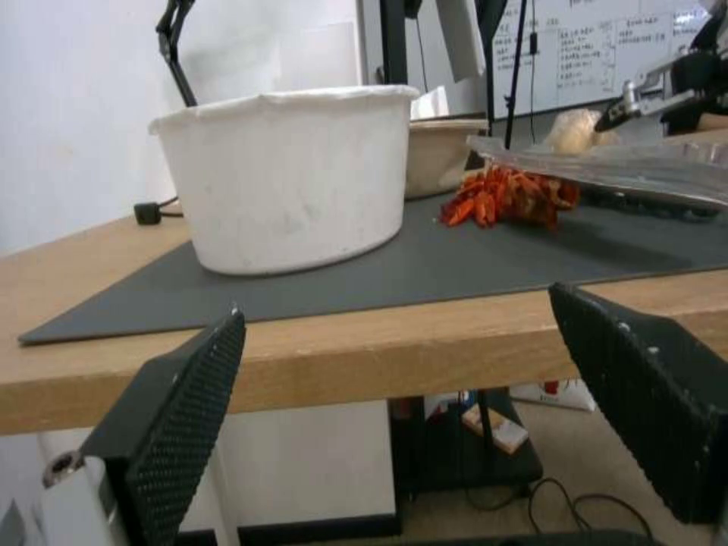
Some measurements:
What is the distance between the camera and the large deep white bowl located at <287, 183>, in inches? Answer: roughly 9.8 inches
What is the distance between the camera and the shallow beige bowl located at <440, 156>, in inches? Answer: roughly 18.1 inches
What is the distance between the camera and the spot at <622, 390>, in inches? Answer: roughly 3.3 inches
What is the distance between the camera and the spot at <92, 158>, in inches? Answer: roughly 33.4 inches
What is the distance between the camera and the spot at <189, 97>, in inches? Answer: roughly 27.6 inches
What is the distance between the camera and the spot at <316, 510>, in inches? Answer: roughly 40.6 inches
